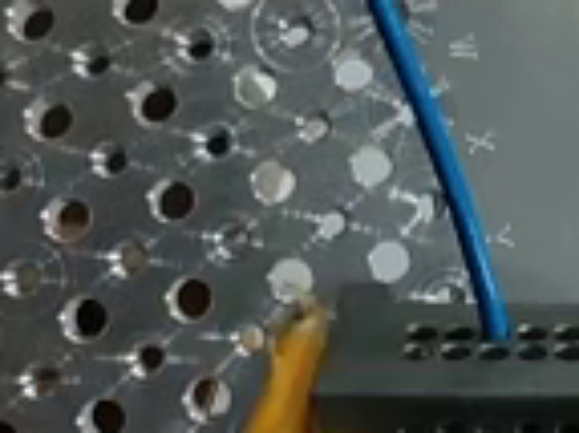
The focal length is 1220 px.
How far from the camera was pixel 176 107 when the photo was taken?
0.826 ft

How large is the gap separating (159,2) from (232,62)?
0.061 feet

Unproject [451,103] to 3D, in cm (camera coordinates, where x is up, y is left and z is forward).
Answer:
(2.3, -3.3, 24.7)

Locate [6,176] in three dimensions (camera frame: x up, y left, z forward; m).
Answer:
(0.008, 0.054, 0.251)

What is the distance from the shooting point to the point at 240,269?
24.7 cm

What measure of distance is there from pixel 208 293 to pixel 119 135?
0.04m

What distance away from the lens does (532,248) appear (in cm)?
24.5

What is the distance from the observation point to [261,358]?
0.25m

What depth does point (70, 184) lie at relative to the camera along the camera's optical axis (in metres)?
0.25

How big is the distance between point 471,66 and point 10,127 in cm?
9.1

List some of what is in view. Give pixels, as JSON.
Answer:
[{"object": "black connector", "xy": [532, 386]}]

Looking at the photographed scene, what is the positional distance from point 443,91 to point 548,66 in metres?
0.02

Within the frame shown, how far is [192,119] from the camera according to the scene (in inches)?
9.82

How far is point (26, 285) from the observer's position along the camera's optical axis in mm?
249

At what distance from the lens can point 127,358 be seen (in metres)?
0.25
